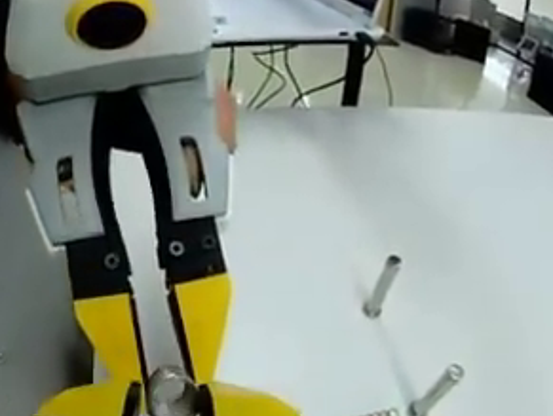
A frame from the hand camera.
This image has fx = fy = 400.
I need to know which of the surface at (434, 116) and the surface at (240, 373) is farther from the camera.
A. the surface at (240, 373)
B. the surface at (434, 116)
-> B
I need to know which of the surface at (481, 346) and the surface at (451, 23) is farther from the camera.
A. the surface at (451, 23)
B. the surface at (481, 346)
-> A
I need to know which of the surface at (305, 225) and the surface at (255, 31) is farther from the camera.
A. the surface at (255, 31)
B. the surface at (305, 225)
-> A
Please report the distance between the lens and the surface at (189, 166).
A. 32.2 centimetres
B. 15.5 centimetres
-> B
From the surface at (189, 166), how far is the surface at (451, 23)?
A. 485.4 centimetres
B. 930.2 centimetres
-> A
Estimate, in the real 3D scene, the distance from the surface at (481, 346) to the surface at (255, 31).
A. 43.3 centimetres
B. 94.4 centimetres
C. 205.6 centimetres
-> A
